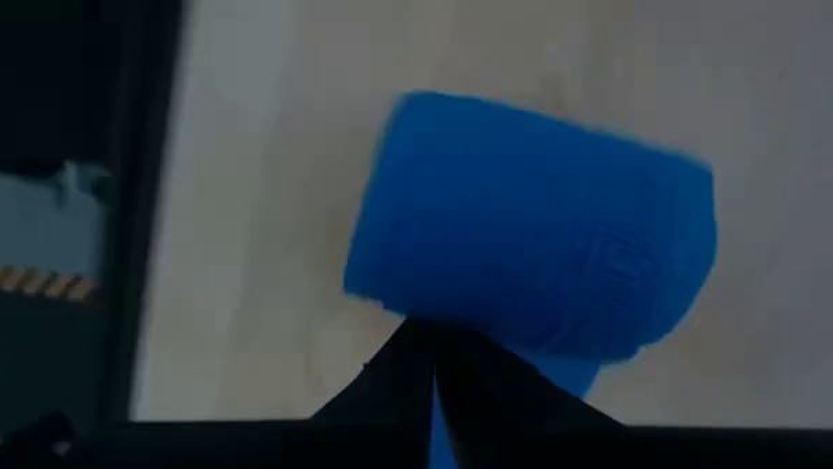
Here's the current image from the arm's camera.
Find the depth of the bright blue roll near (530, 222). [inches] 4
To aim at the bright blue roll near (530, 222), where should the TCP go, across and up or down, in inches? 1 right, 1 up
